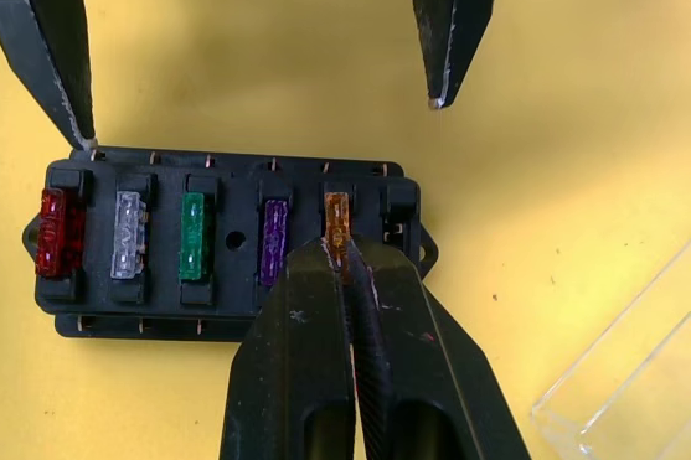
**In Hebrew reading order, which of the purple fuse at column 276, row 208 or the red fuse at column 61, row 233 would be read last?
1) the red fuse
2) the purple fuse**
1

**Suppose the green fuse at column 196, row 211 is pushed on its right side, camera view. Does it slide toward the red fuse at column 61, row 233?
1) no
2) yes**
2

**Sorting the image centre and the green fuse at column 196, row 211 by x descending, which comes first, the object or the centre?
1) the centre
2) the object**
1

